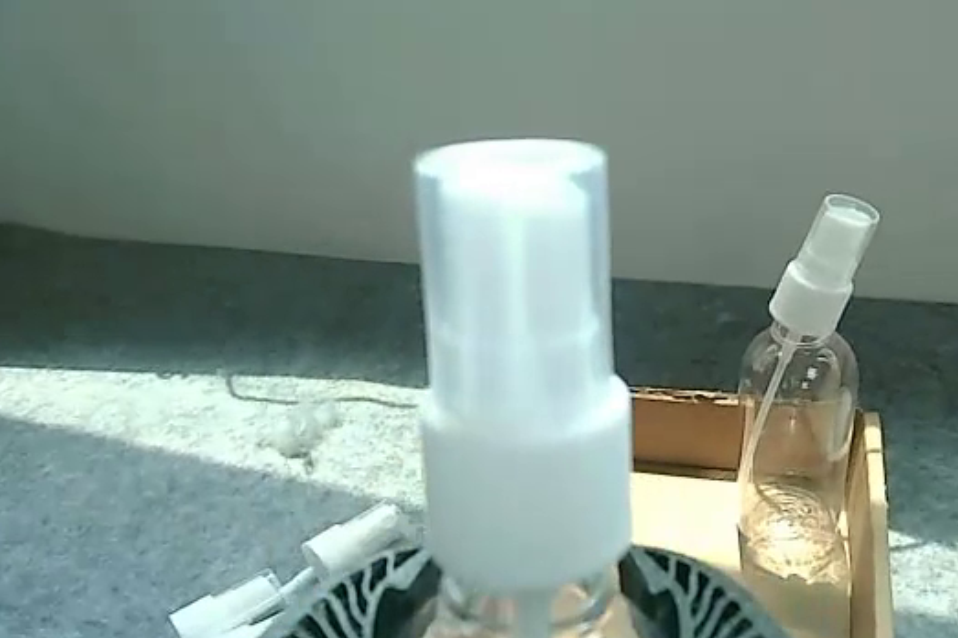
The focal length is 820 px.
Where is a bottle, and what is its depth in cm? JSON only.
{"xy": [797, 380], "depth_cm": 28.4}
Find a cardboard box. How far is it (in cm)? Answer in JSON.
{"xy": [687, 431], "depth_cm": 36.1}
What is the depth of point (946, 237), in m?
0.421
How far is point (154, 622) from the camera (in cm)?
34.7
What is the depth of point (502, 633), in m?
0.101
